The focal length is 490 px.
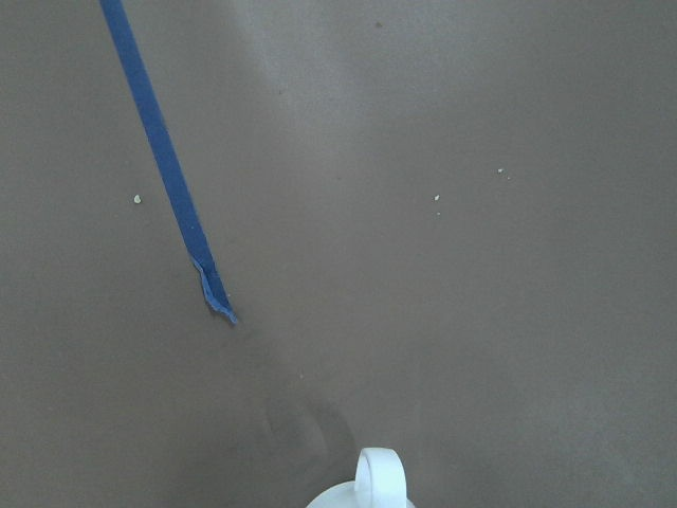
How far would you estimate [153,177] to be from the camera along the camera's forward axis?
0.754 feet

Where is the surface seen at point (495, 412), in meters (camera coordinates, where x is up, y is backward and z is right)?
(-0.075, -0.236, 0.075)

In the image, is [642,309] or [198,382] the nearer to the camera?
[198,382]

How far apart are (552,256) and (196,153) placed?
0.594 ft

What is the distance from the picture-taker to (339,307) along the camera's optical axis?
233 millimetres

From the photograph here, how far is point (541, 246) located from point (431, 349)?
0.076m

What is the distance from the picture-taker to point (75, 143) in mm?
227

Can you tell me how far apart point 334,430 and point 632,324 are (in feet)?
0.516

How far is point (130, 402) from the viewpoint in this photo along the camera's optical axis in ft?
0.726

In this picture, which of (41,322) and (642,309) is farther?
(642,309)

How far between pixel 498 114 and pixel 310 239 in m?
0.114

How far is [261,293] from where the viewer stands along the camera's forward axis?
9.07 inches

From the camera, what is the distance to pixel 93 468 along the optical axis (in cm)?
21.7

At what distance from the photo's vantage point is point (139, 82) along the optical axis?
23.2 centimetres

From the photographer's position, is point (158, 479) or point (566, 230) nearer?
point (158, 479)

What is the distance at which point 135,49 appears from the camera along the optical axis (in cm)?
23.2

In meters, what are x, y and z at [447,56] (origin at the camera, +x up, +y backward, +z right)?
(0.101, -0.247, 0.055)

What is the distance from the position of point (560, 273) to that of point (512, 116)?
8.2 cm

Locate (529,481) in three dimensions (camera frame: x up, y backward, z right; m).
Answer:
(-0.107, -0.235, 0.091)

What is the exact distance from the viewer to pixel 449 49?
0.248 metres

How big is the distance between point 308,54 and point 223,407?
17.3 cm
